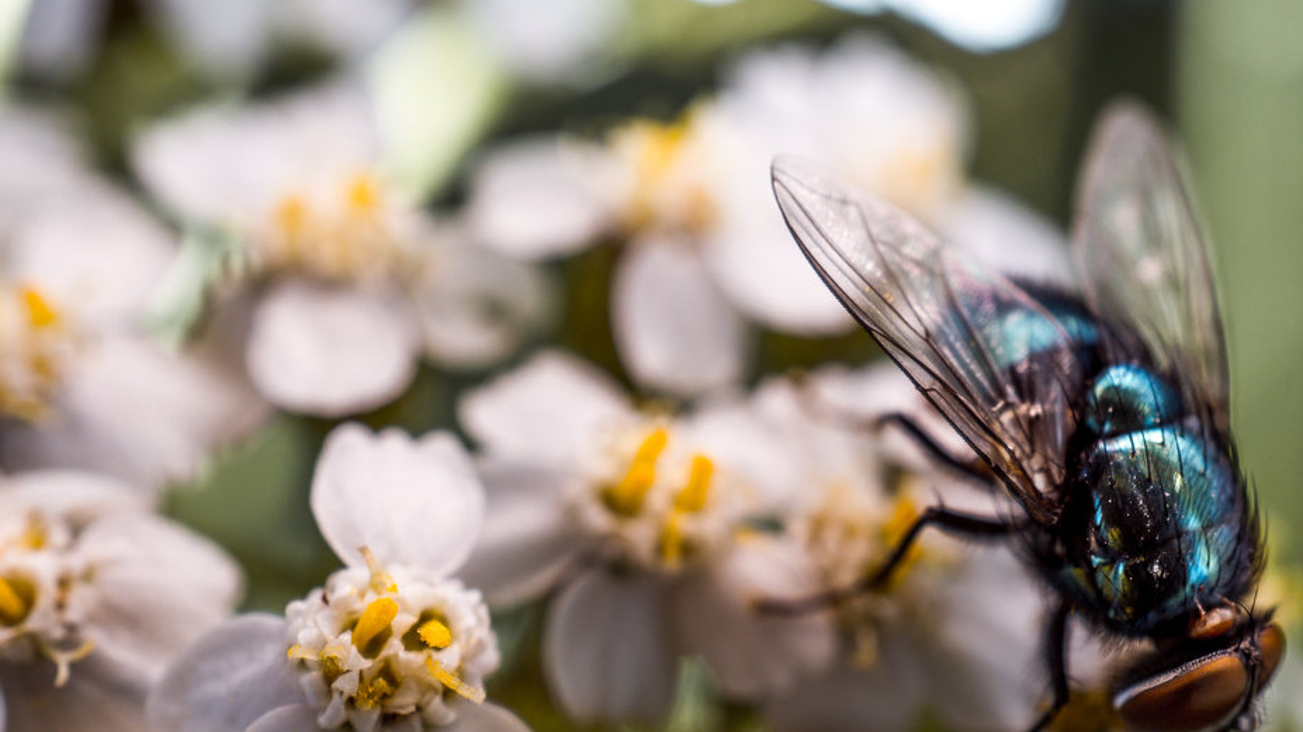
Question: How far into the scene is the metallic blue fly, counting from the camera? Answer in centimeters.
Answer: about 4.0 cm

